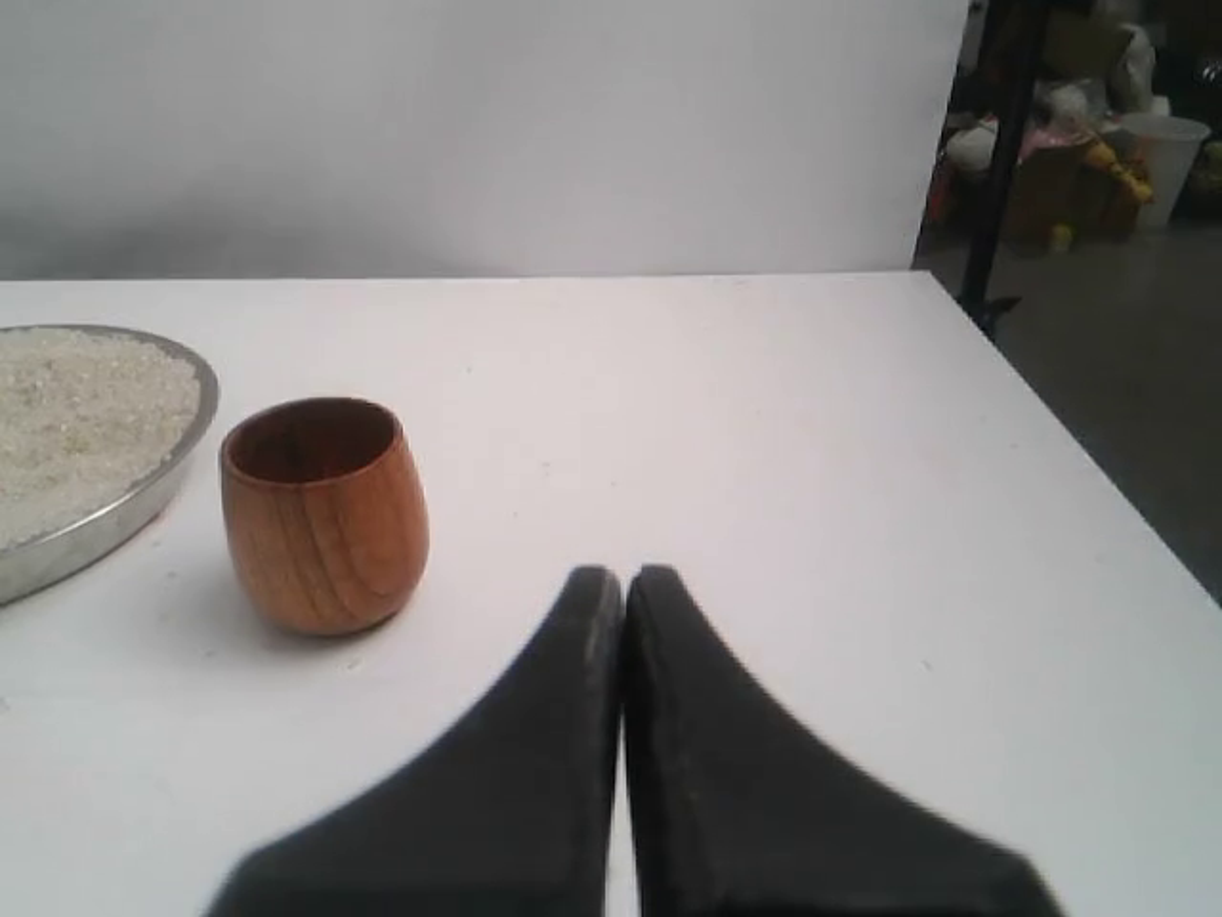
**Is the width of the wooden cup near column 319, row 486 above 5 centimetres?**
yes

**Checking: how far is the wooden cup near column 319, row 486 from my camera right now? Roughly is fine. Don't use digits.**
thirty-three centimetres

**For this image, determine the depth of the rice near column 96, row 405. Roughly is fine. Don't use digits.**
forty-eight centimetres

